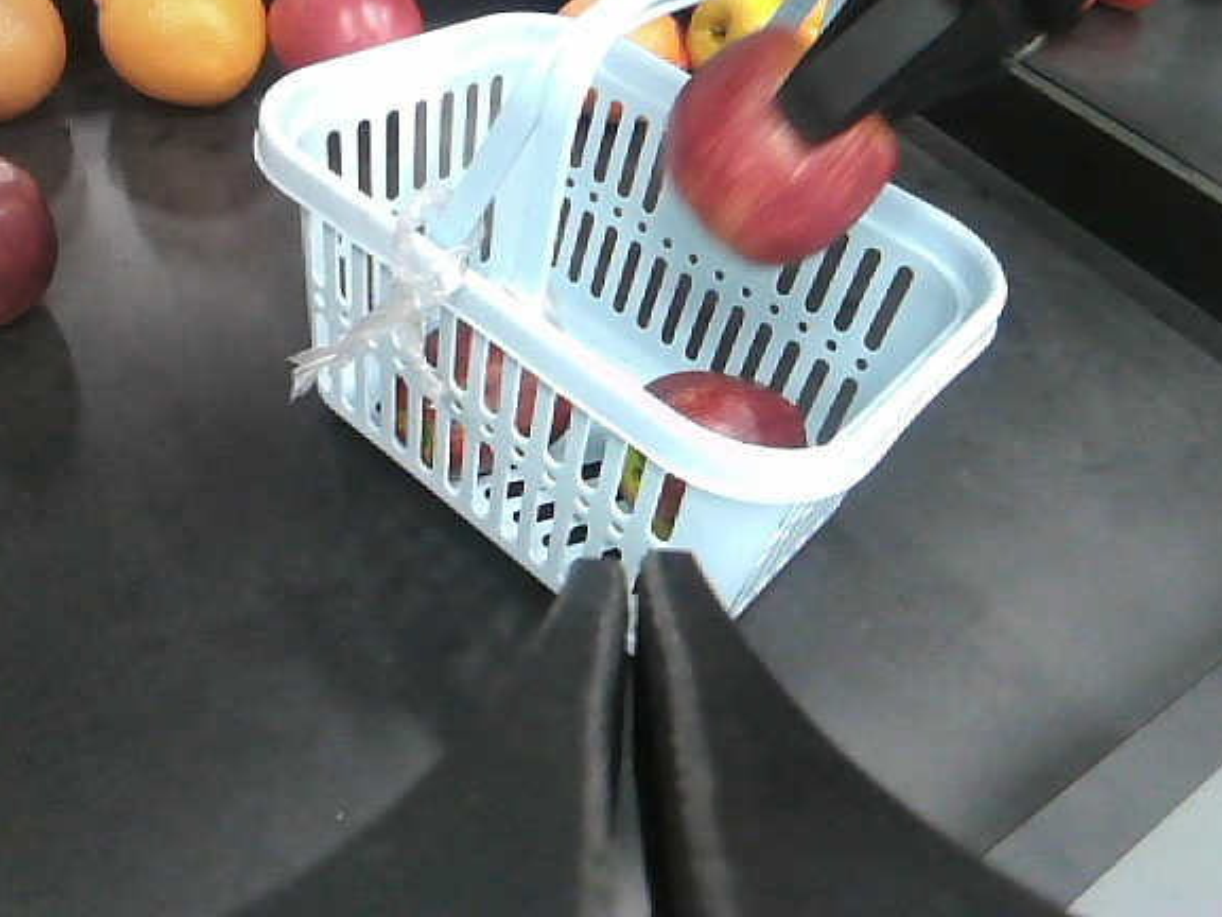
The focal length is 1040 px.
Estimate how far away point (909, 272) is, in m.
0.461
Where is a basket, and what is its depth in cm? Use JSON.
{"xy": [503, 395], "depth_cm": 38.4}
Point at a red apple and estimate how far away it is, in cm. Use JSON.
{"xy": [777, 194], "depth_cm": 34.5}
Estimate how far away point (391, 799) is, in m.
0.368
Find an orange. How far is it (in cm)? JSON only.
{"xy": [179, 13], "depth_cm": 60.8}
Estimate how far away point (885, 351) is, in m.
0.467
